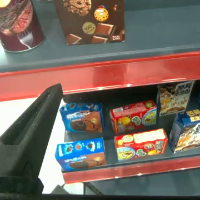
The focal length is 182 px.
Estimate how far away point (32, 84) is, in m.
0.25
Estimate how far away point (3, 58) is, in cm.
25.6
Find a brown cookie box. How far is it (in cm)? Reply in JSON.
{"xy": [89, 21], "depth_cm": 24.8}
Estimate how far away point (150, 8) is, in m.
0.34
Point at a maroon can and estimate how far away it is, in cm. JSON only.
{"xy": [12, 23], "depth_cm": 23.2}
